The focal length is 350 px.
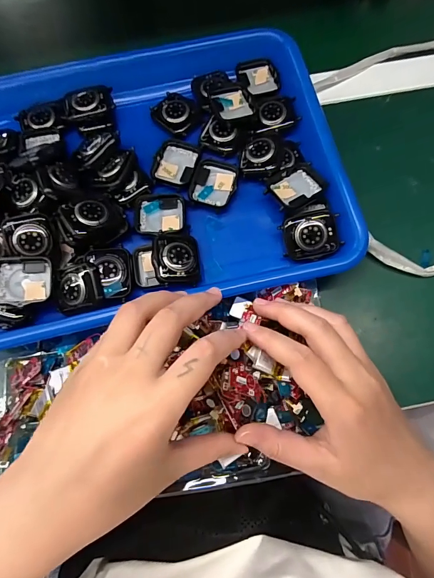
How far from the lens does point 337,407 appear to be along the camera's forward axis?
0.205m

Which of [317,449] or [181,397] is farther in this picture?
[317,449]

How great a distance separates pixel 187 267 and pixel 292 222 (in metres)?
0.091

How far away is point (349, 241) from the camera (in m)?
0.274

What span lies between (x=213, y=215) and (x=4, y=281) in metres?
0.169

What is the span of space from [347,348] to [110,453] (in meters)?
0.154

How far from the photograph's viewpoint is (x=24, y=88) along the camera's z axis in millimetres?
349

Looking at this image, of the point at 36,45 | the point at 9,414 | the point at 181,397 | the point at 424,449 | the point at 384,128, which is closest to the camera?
the point at 181,397

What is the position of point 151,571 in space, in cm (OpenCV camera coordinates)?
(-6.0, 25.8, 32.1)

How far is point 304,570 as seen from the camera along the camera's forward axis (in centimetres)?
23.3

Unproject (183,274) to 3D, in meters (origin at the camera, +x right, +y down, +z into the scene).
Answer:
(-0.025, -0.011, 0.274)

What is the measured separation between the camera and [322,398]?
8.22 inches

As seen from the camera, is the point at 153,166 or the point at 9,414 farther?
the point at 153,166

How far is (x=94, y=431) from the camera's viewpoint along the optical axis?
0.170 metres

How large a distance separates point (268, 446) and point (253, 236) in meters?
0.161

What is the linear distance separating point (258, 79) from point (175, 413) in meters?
0.317

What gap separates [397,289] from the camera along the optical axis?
11.82 inches

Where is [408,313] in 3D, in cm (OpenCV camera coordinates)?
(16.4, 2.1, 29.8)

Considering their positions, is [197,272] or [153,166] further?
[153,166]

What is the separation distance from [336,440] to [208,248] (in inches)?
6.71

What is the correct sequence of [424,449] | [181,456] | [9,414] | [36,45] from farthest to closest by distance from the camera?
1. [36,45]
2. [9,414]
3. [424,449]
4. [181,456]

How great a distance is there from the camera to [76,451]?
16.9 centimetres

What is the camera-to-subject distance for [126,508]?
18.4 centimetres
